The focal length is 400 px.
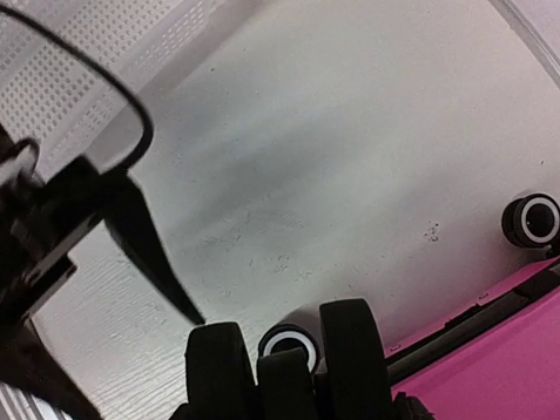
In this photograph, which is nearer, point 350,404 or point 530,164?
point 350,404

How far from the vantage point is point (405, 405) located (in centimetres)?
8.5

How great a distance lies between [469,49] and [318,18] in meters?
0.191

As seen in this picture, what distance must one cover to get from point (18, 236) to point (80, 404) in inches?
3.38

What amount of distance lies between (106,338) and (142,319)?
0.049 m

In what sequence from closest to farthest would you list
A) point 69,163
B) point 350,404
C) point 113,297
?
point 350,404
point 69,163
point 113,297

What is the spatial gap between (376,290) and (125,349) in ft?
0.875

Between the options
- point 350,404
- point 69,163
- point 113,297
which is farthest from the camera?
point 113,297

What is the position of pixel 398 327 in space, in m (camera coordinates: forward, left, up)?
(0.379, -0.118, -0.118)

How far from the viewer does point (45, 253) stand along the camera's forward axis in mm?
165

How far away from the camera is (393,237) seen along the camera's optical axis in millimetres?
397

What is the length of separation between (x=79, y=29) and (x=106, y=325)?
0.382 metres

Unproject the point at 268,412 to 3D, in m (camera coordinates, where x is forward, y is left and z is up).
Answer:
(0.086, 0.003, -0.047)

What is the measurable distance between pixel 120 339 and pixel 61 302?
8.3 centimetres

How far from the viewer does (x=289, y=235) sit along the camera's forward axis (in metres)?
0.402

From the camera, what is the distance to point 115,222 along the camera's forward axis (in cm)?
18.1

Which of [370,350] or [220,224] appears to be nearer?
[370,350]

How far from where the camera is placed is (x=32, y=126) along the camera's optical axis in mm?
438

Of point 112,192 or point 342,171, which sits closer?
point 112,192

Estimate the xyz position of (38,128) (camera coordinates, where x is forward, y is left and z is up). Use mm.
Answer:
(437, 302, 102)

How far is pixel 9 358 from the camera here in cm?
14.9

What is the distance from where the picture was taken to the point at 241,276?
0.396 meters

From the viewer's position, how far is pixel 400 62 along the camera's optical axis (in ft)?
1.432
